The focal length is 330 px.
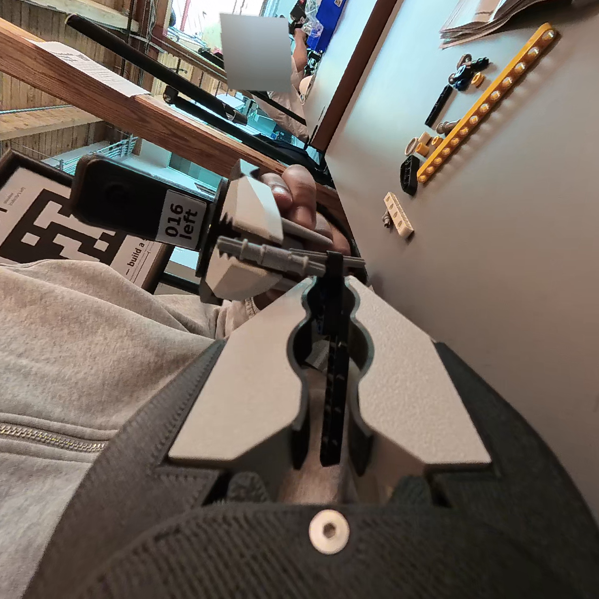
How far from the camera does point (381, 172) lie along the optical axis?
33.9 centimetres

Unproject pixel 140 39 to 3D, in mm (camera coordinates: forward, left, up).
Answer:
(4958, 2204, 3691)

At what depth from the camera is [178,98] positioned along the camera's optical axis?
31.96 inches

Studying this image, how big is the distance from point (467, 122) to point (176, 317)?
0.344 meters

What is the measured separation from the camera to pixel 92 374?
258 millimetres

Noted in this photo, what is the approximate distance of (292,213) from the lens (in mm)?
187

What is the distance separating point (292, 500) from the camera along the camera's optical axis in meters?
0.183

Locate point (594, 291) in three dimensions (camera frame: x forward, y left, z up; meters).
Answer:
(0.099, -0.099, 0.003)

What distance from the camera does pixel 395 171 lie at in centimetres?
30.3

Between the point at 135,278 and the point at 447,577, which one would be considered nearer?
the point at 447,577

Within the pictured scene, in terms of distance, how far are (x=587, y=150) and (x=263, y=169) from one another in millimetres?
1888

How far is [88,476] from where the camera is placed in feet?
0.213

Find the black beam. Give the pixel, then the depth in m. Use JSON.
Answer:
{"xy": [333, 381], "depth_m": 0.137}

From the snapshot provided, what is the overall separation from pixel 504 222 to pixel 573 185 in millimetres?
31

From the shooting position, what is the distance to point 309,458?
20.1 centimetres

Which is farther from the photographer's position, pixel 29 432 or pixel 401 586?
pixel 29 432

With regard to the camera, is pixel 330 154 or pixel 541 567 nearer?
pixel 541 567

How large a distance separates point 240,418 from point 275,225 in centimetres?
8.1
